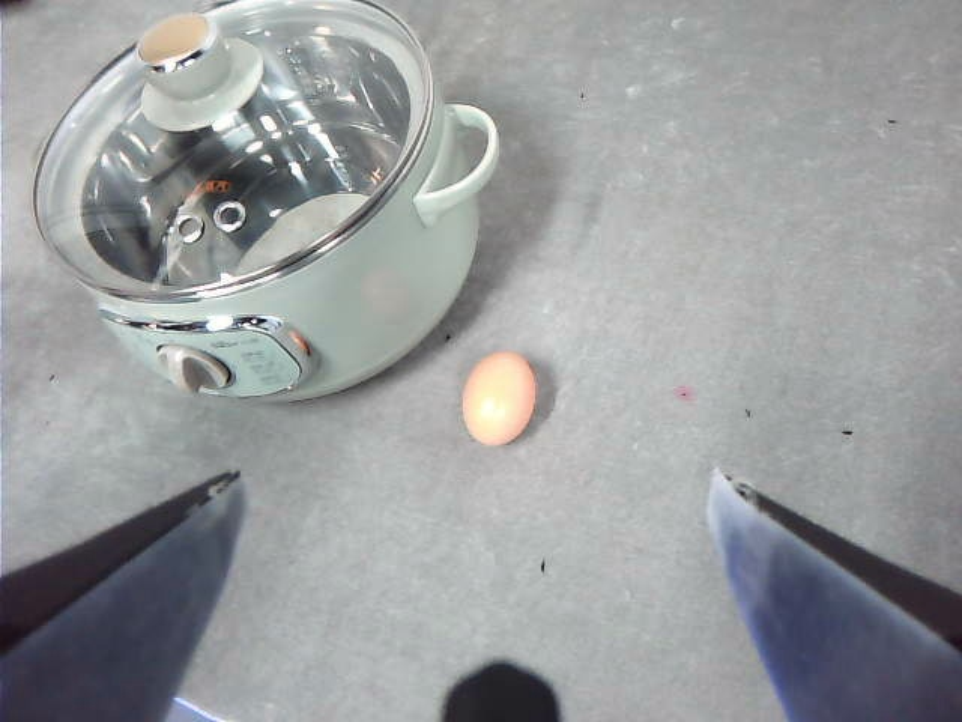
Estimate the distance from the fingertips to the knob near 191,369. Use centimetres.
28.5 cm
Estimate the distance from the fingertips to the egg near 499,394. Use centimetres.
25.5 cm
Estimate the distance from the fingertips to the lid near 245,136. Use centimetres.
40.8 cm
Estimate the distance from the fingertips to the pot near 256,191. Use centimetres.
41.5 cm
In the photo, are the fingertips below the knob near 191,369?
yes
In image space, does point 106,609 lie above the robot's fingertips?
no
